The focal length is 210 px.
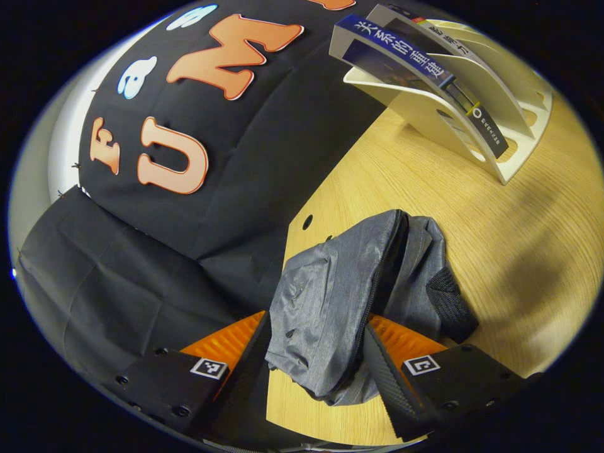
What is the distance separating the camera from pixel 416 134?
331 mm

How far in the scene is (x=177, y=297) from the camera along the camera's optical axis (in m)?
0.772

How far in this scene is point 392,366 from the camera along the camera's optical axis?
64 millimetres

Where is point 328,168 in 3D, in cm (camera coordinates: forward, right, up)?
(67.1, 9.0, 22.8)

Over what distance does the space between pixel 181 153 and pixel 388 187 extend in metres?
0.662

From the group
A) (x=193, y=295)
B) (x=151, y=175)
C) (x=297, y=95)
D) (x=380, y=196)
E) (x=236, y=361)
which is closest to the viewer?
(x=236, y=361)

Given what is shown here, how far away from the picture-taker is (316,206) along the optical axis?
64.7cm

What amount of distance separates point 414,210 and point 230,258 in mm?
871

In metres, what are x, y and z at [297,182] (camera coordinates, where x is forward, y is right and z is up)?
(0.699, -0.017, 0.179)

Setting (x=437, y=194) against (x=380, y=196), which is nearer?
(x=437, y=194)

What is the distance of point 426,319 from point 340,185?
467mm

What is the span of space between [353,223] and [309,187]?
0.360 m

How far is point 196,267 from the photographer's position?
920 millimetres

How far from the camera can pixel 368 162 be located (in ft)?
1.532

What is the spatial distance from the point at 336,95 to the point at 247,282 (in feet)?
3.315

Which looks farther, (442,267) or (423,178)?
(423,178)

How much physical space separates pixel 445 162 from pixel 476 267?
19.5 centimetres

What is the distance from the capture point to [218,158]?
601mm

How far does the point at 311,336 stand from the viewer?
0.876ft

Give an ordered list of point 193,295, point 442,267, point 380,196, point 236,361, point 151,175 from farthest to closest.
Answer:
point 193,295 → point 151,175 → point 380,196 → point 442,267 → point 236,361

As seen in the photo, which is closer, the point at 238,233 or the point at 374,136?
the point at 374,136

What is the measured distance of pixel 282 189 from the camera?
71.4 cm

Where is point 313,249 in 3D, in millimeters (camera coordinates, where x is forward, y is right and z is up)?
(425, 23, -55)
